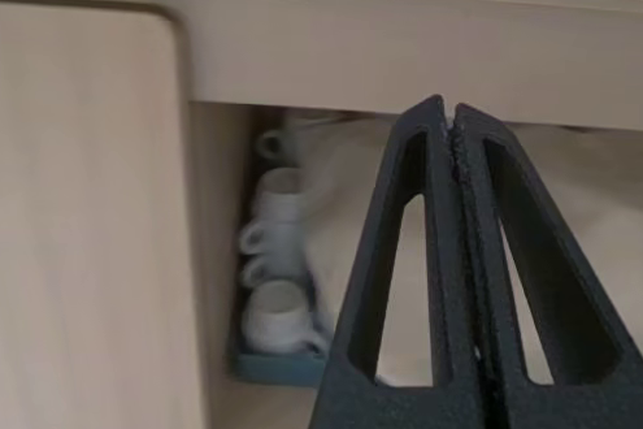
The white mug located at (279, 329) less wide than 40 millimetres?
Nope

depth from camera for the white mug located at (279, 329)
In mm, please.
856 millimetres

